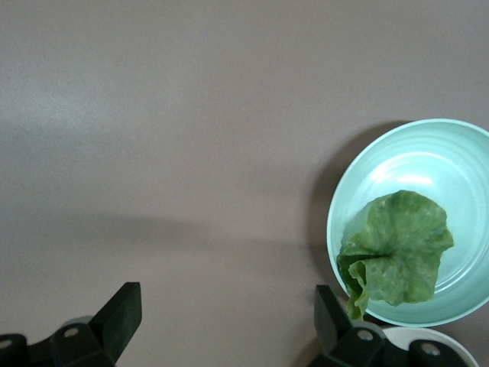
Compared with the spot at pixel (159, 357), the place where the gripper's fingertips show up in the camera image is higher.
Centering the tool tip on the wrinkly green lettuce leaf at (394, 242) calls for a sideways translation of 15.3cm to the right.
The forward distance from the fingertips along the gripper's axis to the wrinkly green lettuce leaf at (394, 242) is 12.1cm.
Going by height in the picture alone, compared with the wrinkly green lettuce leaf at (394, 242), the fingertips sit lower.
